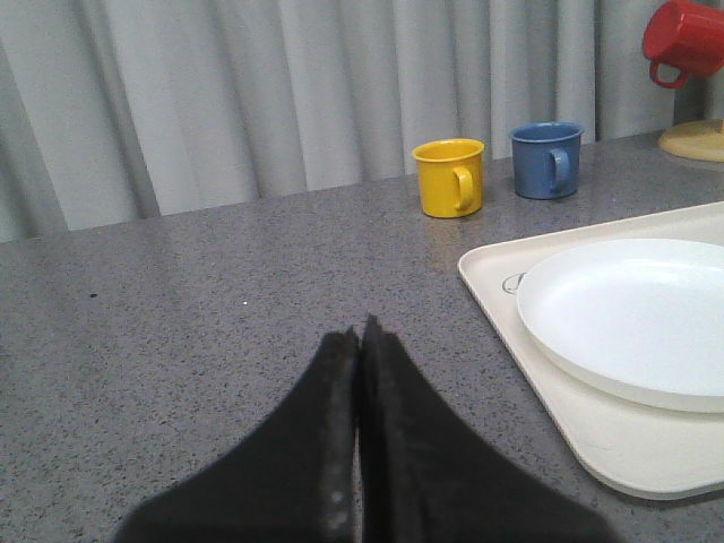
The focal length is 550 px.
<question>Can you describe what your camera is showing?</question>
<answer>A dark speckled countertop holds colorful cups and a white plate on a cream tray, with a pale curtain behind and a dark gripper at the bottom.</answer>
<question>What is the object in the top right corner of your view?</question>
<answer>A red cup</answer>
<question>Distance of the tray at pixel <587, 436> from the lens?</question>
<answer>29.7 cm</answer>
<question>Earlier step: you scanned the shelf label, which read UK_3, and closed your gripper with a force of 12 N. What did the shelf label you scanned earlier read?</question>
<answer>UK_3</answer>
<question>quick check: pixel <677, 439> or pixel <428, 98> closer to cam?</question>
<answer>Pixel <677, 439></answer>
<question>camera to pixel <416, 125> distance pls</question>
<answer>74.1 cm</answer>
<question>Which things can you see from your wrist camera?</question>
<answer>Cups, a white plate, a tray, a mug rack and a curtain</answer>
